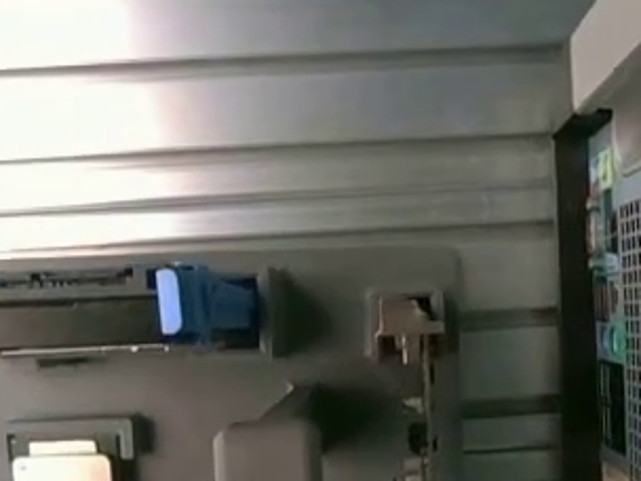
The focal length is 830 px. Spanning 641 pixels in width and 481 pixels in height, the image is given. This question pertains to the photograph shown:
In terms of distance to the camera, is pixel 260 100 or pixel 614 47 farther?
pixel 260 100

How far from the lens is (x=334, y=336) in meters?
0.370

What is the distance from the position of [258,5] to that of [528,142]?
13.4cm

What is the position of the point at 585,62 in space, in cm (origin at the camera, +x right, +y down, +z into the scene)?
(9.6, -6.4, 30.3)

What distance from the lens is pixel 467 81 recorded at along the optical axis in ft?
1.246

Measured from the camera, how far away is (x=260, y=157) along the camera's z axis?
38.5cm

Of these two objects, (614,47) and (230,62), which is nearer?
(614,47)

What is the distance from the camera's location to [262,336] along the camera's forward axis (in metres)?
0.333

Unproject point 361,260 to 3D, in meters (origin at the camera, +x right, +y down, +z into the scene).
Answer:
(0.019, 0.009, 0.373)

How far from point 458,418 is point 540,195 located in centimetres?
10.8

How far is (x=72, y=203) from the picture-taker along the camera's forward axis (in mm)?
389

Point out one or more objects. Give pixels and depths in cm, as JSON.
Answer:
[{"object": "card", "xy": [416, 452], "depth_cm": 29.6}]

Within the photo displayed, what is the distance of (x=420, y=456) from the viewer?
0.295 m

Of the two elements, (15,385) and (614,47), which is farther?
(15,385)

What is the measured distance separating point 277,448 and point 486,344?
165mm

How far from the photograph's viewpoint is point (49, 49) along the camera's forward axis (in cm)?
39.5

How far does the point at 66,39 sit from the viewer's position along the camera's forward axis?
0.395 m

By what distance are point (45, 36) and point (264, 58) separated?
3.83 inches
